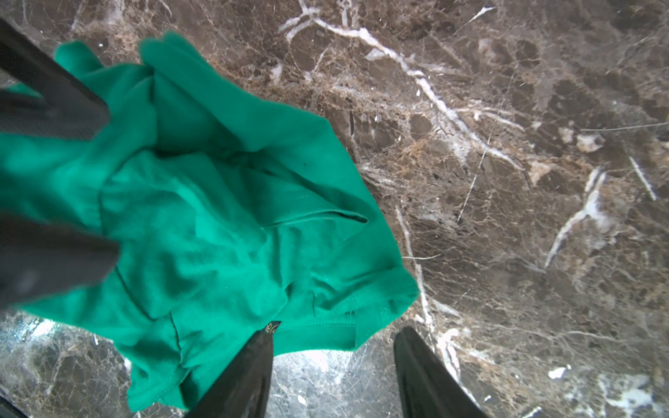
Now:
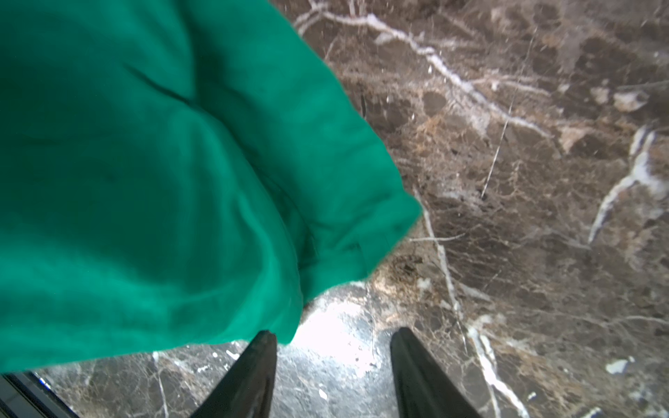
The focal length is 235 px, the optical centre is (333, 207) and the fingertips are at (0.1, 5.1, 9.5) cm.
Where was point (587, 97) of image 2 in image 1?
[556, 135]
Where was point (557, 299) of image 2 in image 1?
[515, 316]
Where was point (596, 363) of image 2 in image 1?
[541, 370]
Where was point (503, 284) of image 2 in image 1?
[471, 301]
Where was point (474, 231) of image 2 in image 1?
[448, 253]
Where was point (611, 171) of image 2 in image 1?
[568, 205]
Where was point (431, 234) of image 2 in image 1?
[410, 254]
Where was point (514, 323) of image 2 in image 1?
[477, 336]
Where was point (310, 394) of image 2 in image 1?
[290, 400]
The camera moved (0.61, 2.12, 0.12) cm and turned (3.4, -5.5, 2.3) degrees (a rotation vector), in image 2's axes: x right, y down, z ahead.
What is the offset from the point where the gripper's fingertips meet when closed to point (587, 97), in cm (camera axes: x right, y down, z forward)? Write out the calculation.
Match in image 1: (556, 135)
Lens distortion: small
With the camera's turn undone = (556, 135) rotated by (-3.4, 5.5, -2.3) degrees = (595, 133)
Shift in y = 133 − 97 = 36 px
Pixels from centre = 133 − 207 = -74 px
Depth = (focal length × move down − pixels from centre × move ahead) / shift = (235 × 2.12 − (-74) × 0.12) / 36 = (498.2 − (-8.88)) / 36 = 507.08 / 36 = 14.1 cm
Right of the camera ≈ 15.4 cm
Down from the camera ≈ -6.2 cm
Offset = (right, down, depth) − fingertips = (15.4, -6.2, 14.1) − (0.1, 5.1, 9.5) = (15.3, -11.3, 4.6) cm
Between the fingers? no
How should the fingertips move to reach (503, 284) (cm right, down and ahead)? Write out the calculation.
Match in image 1: (471, 301)
Lens distortion: small
With the camera's turn undone = (471, 301) rotated by (-3.4, 5.5, -2.3) degrees = (512, 318)
Shift in y = 318 − 284 = 34 px
Pixels from centre = 318 − 207 = 111 px
Depth = (focal length × move down − pixels from centre × move ahead) / shift = (235 × 2.12 − 111 × 0.12) / 34 = (498.2 − 13.32) / 34 = 484.88 / 34 = 14.3 cm
Right of the camera ≈ 10.4 cm
Down from the camera ≈ 4.4 cm
Offset = (right, down, depth) − fingertips = (10.4, 4.4, 14.3) − (0.1, 5.1, 9.5) = (10.3, -0.7, 4.8) cm
Between the fingers? no
